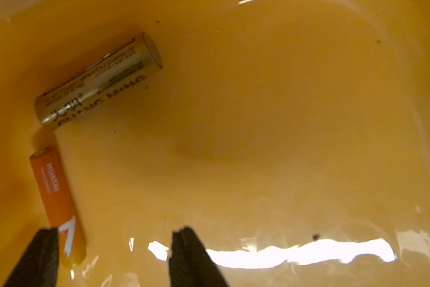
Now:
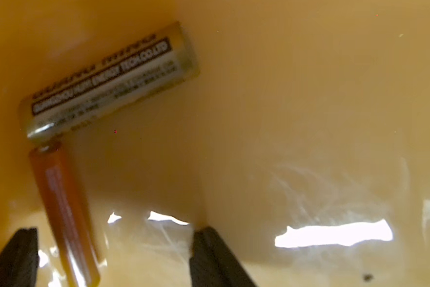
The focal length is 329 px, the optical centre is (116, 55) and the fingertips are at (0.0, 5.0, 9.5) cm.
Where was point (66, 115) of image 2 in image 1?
[66, 107]
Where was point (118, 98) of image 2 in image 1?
[102, 91]
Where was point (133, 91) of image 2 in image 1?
[113, 85]
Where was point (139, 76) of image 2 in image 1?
[117, 74]
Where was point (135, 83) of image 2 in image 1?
[114, 80]
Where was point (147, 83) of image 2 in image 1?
[122, 79]
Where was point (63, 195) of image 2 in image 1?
[55, 186]
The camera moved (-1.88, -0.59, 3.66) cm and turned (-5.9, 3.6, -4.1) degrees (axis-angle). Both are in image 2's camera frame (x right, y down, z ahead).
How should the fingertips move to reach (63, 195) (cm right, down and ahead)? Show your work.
Same point in image 1: (55, 186)
Lens distortion: small
With the camera's turn undone = (55, 186) rotated by (5.9, -3.6, 4.1) degrees = (28, 144)
Disparity in y = 144 - 195 = -51 px
Pixels from centre = 144 - 55 = 89 px
Depth = (focal length * move down - pixels from centre * move ahead) / disparity = (329 * (-0.59) - 89 * 3.66) / (-51) = (-194.11 - 325.74) / (-51) = -519.85 / (-51) = 10.2 cm
Right of the camera ≈ -1.6 cm
Down from the camera ≈ 4.1 cm
From the fingertips = (right, down, depth) - fingertips = (-1.6, 4.1, 10.2) - (0.0, 5.0, 9.5) = (-1.6, -0.9, 0.7) cm
Between the fingers? maybe
